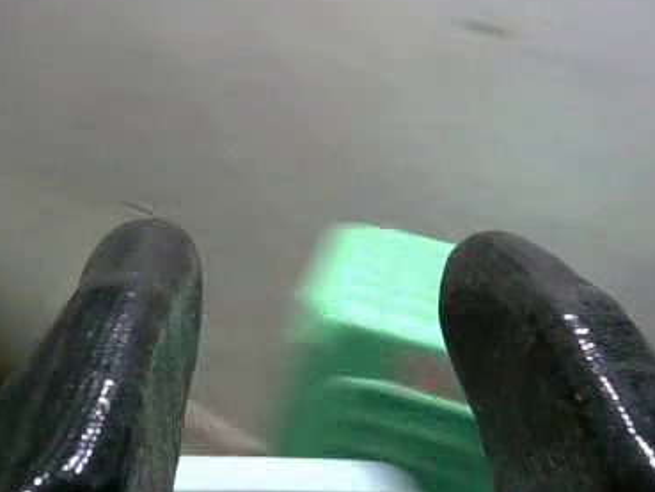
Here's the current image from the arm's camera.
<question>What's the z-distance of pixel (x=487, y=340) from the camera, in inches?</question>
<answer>3.5</answer>
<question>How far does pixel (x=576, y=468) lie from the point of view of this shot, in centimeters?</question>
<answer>6.8</answer>
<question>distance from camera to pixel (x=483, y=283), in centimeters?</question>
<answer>9.1</answer>
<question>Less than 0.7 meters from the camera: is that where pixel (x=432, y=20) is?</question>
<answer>no</answer>
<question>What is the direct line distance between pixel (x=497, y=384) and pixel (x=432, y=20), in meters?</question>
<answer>0.869</answer>
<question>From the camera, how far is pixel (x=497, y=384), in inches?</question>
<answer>3.4</answer>
